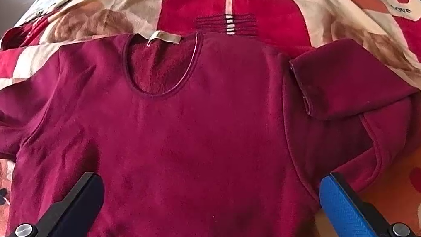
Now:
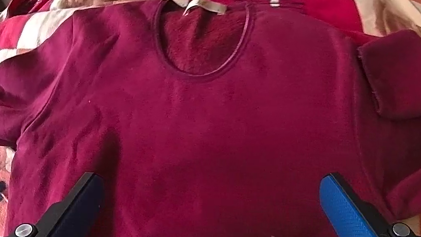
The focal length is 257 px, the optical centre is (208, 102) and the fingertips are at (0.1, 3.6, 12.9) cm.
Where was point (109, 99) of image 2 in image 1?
[90, 117]
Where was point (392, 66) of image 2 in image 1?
[325, 74]
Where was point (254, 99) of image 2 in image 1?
[200, 111]
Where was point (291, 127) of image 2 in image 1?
[231, 131]
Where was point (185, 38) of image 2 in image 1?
[147, 66]
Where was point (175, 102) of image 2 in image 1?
[140, 118]
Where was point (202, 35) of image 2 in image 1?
[160, 62]
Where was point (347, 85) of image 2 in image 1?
[277, 94]
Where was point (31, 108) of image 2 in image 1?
[28, 127]
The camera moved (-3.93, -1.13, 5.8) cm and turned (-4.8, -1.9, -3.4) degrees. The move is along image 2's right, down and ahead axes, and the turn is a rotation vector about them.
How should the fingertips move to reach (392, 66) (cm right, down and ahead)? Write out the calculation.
Match in image 1: (325, 74)
Lens distortion: too large to triangulate
Depth ≈ 21.4 cm
Right of the camera ≈ 19.1 cm
Down from the camera ≈ -3.7 cm
From the fingertips = (right, down, depth) - fingertips = (19.1, -3.7, 21.4) - (0.1, 3.6, 12.9) = (19.0, -7.3, 8.5) cm
Between the fingers? no
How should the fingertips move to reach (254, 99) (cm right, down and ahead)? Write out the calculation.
Match in image 1: (200, 111)
Lens distortion: small
Corrected for the turn = (200, 111) rotated by (4.8, 1.9, 3.4) degrees = (209, 89)
Shift in x = 209 - 254 = -45 px
Pixels from centre = 209 - 208 = 1 px
Depth = (focal length * move right - pixels from centre * move ahead) / shift = (257 * (-3.93) - 1 * 5.8) / (-45) = (-1010.01 - 5.8) / (-45) = -1015.81 / (-45) = 22.6 cm
Right of the camera = (x - centre x) * depth / focal length = (254 - 208) * 22.6 / 257 = 4.0 cm
Down from the camera = (y - centre y) * depth / focal length = (99 - 102) * 22.6 / 257 = -0.3 cm
From the fingertips = (right, down, depth) - fingertips = (4.0, -0.3, 22.6) - (0.1, 3.6, 12.9) = (3.9, -3.9, 9.7) cm
Between the fingers? no
